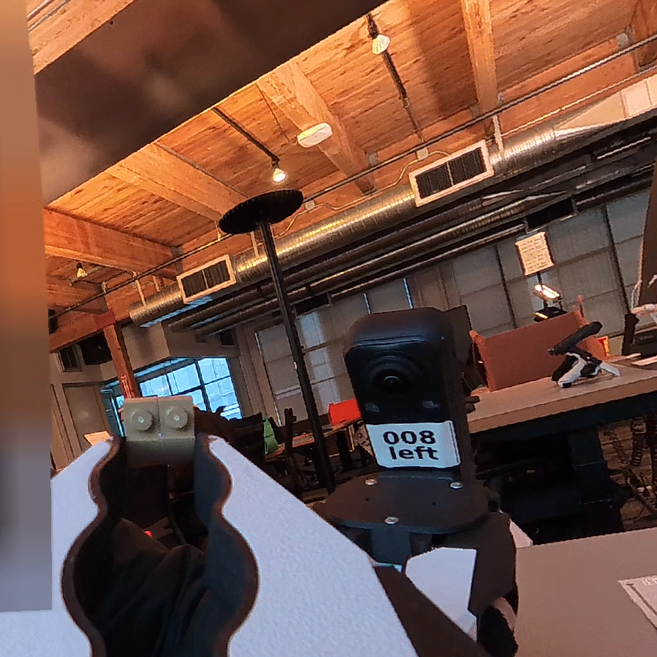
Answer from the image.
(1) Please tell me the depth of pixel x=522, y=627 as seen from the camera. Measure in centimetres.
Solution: 51.9 cm, roughly.
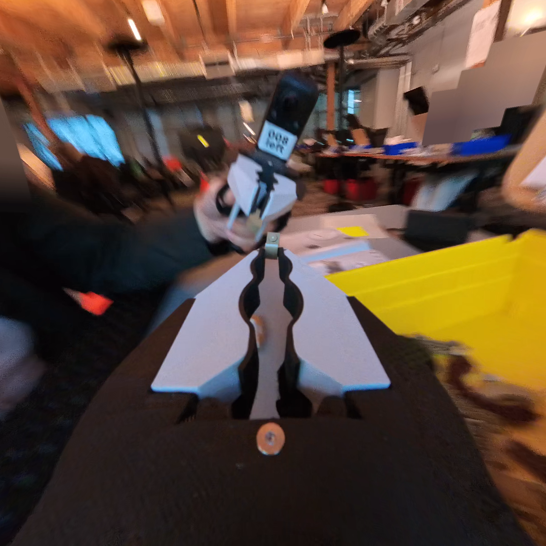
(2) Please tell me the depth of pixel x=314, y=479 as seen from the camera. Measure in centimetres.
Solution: 4.5 cm, roughly.
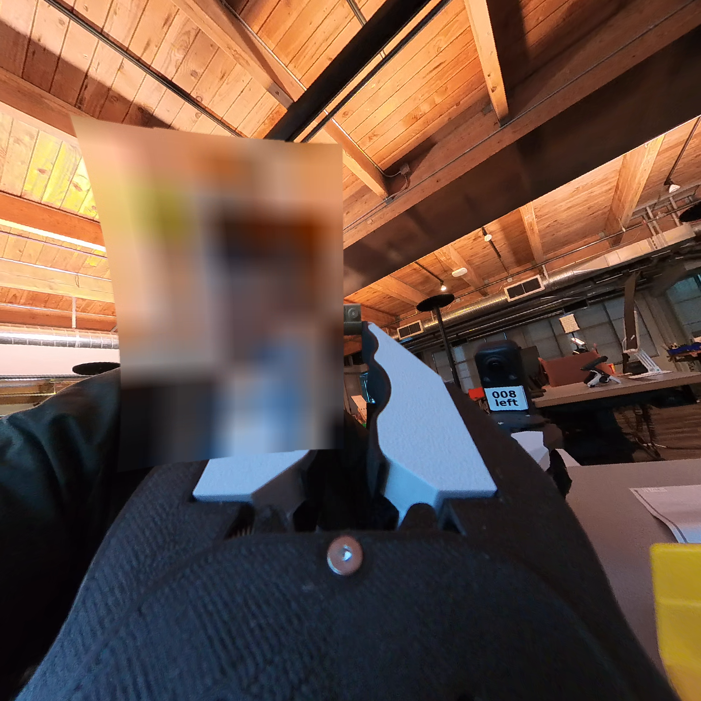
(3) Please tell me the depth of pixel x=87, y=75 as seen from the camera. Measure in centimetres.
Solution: 195.2 cm, roughly.
